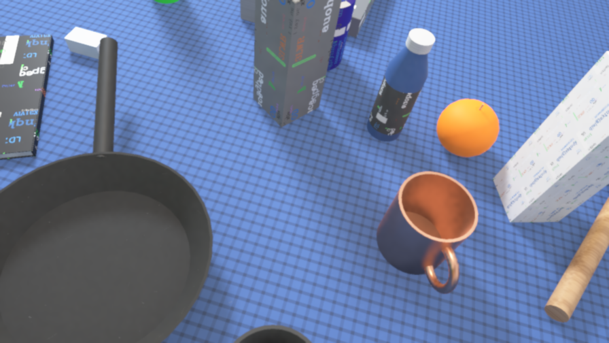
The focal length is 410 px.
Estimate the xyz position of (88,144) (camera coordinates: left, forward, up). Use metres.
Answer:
(0.275, 0.520, 0.034)

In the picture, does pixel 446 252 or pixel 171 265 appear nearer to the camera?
pixel 446 252

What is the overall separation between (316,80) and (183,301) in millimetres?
319

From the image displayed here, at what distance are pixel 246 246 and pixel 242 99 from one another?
0.764ft

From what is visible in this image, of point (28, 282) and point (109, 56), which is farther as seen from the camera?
point (109, 56)

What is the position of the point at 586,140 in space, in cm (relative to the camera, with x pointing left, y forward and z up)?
(-28.3, 41.0, 3.1)

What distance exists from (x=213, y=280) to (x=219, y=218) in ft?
0.249

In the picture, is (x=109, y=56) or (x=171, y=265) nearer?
(x=171, y=265)

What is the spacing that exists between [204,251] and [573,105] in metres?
0.412

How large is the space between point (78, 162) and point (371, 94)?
0.413 m

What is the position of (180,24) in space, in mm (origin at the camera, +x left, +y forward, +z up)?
(205, 675, 242)

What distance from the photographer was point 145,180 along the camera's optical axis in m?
0.475

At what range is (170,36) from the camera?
2.152 feet

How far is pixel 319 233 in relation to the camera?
1.598 ft

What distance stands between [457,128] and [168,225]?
380 millimetres

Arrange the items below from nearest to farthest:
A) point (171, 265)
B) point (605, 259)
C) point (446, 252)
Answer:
point (446, 252), point (171, 265), point (605, 259)

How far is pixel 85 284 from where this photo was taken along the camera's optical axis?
0.418 metres

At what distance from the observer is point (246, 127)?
1.860 ft

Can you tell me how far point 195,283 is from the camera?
1.329 feet

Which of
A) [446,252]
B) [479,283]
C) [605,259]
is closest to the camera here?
[446,252]

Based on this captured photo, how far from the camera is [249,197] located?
1.653 ft

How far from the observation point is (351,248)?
481 millimetres

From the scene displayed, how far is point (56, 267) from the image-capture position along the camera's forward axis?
1.393 ft
